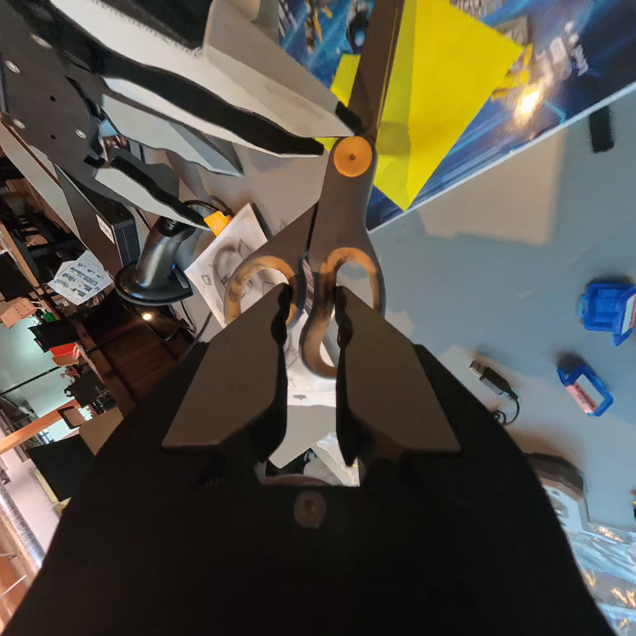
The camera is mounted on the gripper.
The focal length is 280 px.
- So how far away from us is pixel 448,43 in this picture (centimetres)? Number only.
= 12.3
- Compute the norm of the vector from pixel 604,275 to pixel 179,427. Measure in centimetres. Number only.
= 26.5
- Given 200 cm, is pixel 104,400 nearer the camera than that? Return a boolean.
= false
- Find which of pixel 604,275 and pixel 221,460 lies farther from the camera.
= pixel 604,275
